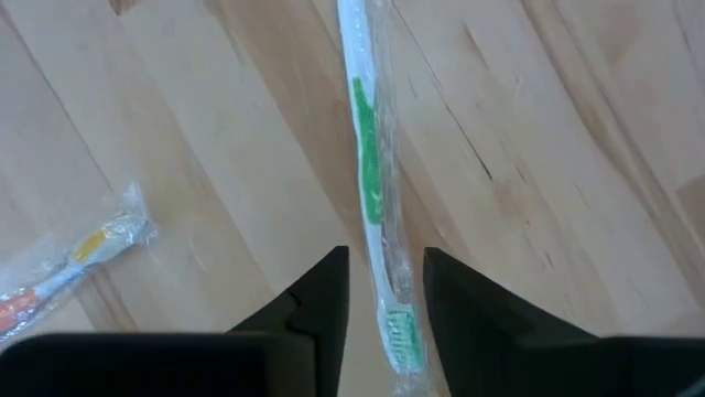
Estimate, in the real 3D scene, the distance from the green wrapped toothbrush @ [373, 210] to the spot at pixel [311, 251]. 3.6cm
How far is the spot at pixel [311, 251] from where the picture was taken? 16.8cm
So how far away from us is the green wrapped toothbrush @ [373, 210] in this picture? 16.1cm
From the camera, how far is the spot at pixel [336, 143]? 16.3cm
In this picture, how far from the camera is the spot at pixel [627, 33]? 15.3cm
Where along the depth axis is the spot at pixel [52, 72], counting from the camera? 16.8cm
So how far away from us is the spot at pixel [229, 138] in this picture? 16.6cm
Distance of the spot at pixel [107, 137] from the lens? 16.9cm
